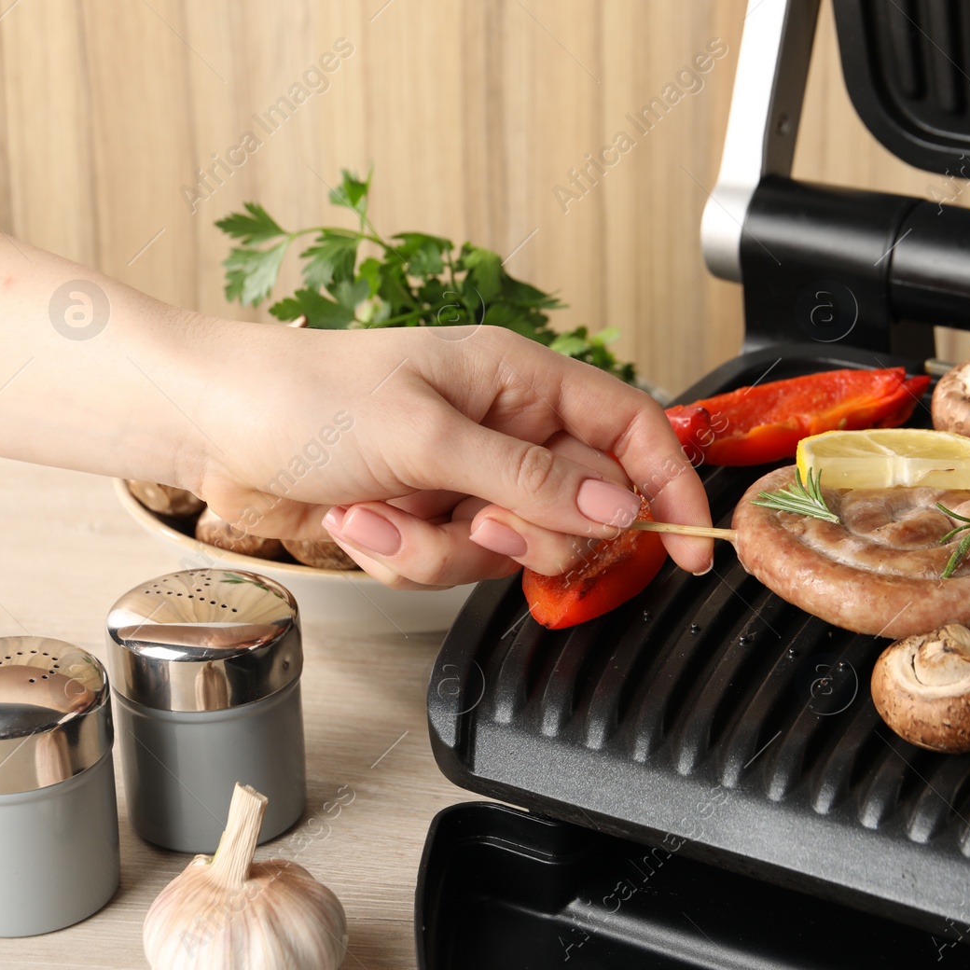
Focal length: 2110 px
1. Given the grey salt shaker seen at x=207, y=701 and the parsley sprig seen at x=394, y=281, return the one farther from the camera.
the parsley sprig
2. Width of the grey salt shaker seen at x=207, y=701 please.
roughly 5.9 centimetres
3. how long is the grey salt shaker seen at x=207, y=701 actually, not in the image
roughly 9.0 centimetres
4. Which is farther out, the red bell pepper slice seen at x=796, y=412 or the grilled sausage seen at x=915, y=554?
the red bell pepper slice
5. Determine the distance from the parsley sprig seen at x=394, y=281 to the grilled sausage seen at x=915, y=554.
roughly 30.5 centimetres
